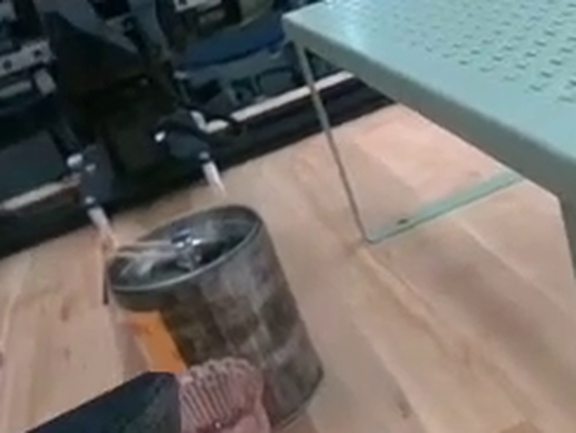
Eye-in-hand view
### How far back from the lens is point (410,387)? Use centimeters. Leave out the unit.
35.0

### Is the distance from the camera to point (374,12) greater than the distance to point (168,125)? Return a boolean.
false

### quick check: point (414,88) or point (250,234) closer to cam?
point (414,88)

### How long would a straight line from point (168,125) to point (414,88) be? Use centimeters. Leave out the unit.
50.8

### distance from camera to point (400,15)? Use centimeters. Leave out the unit.
35.3

### How far are point (400,15) and point (374,12) from each other? Use centimeters. Leave out the unit.
2.3

